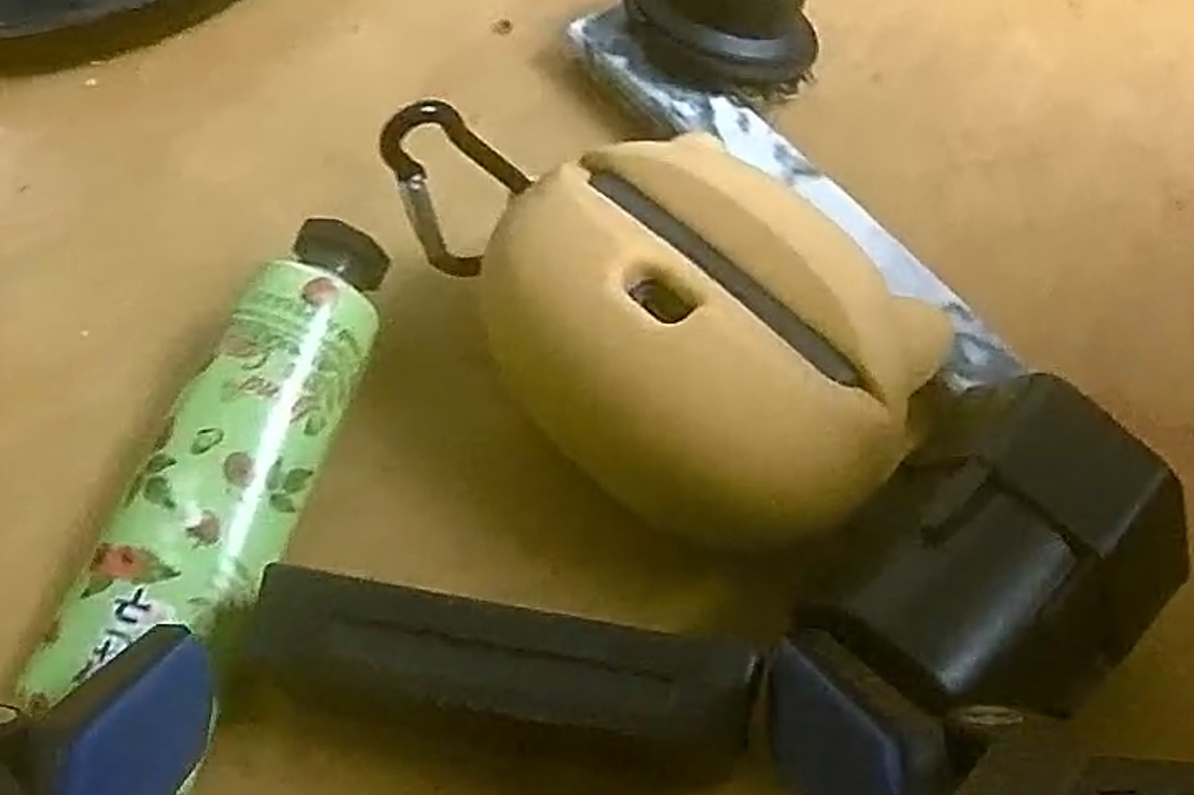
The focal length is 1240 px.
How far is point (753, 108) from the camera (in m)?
0.245
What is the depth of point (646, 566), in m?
0.195
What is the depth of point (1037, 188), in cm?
22.9
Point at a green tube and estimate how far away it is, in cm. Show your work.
Position in the image: (229, 472)
Edges: (152, 445), (292, 525)
Apparent size = √((292 − 152)² + (525 − 445)²) = 161 px
Actual size ≈ 2.6 cm
Distance = focal length × actual size / apparent size = 1240 × 2.6 / 161 = 20.0 cm
